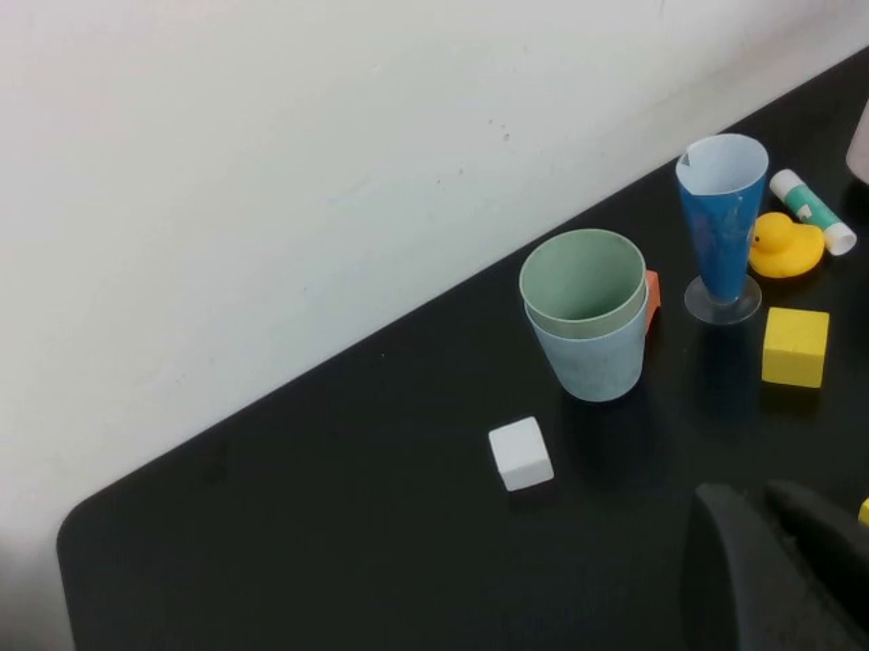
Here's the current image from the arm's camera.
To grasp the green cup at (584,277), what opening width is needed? 7.9 cm wide.
